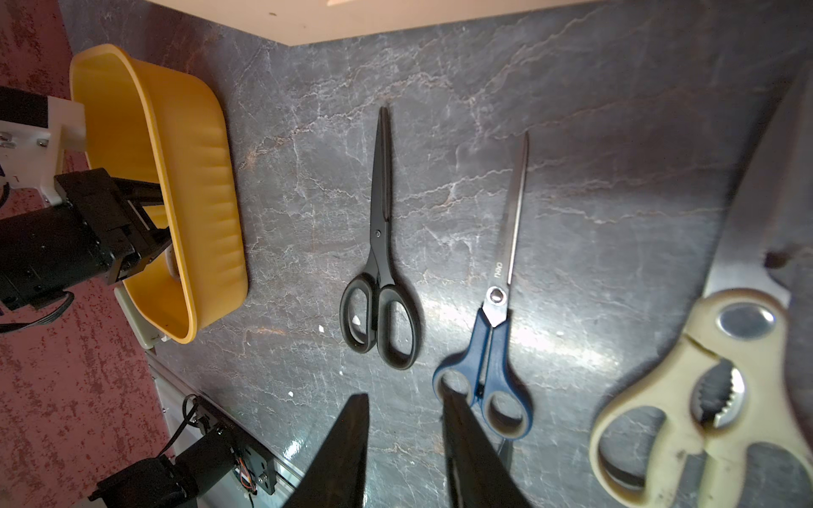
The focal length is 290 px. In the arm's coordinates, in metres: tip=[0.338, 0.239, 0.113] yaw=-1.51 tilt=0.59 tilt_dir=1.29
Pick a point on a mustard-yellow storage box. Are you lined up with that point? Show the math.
Mustard-yellow storage box: at (197, 197)
Spot straight below the gripper: (486, 301)
Gap right in the picture ≈ -0.242 m
Gap up in the picture ≈ 0.047 m
Picture right, in the arm's axes = (cos(yaw), sin(yaw)) = (cos(-1.51), sin(-1.51)) = (0.061, -0.998)
Picture up, in the arm's axes = (-sin(yaw), cos(yaw)) = (0.998, 0.061)
Move = gap right × picture right + gap up × picture up = -0.242 × (0.061, -0.998) + 0.047 × (0.998, 0.061) = (0.032, 0.244) m
New position = tip + move = (0.338, 0.239) + (0.032, 0.244) = (0.370, 0.483) m
Length of the move = √(0.032² + 0.244²) = 0.246 m
Lined up (within 0.02 m)? 0.246 ≥ 0.02, so no
